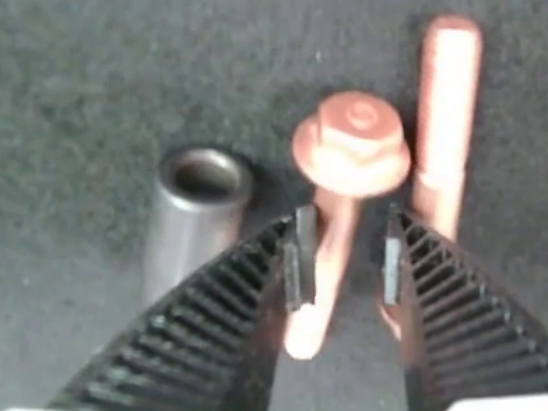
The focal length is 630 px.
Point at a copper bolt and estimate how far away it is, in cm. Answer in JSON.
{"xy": [350, 147], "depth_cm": 11.6}
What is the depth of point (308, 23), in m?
0.11
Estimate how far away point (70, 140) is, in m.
0.12
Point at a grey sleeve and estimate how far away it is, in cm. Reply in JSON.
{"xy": [196, 215], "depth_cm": 12.2}
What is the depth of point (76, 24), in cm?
11.0
